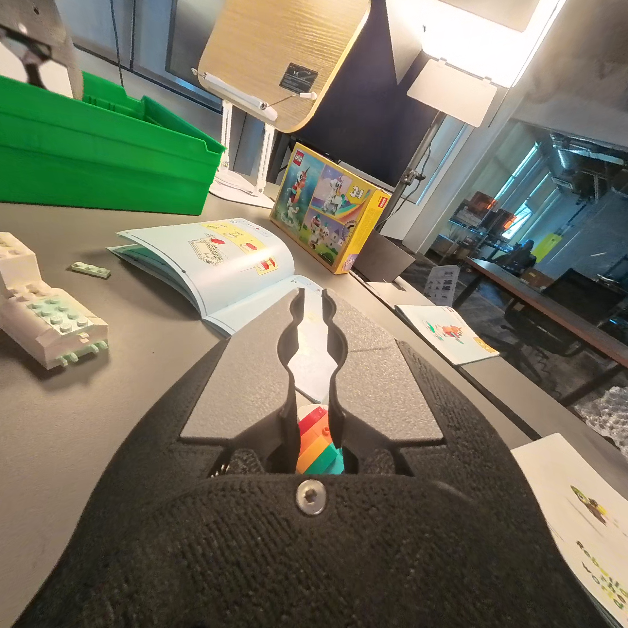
**Question:** does the point at 597,193 sit closer to the lens than the point at 89,511 does
Answer yes or no.
**Answer:** No

**Question:** does the point at 9,73 sit closer to the lens than the point at 532,260 does
Answer yes or no.
**Answer:** Yes

**Question:** does the point at 444,209 sit closer to the lens than the point at 128,390 does
Answer yes or no.
**Answer:** No

**Question:** Estimate the camera's range to the point at 237,281.
**Answer:** 26.9 cm

**Question:** How much distance lies between the point at 532,260 and the point at 444,209, point to point?
**Answer:** 198.5 cm

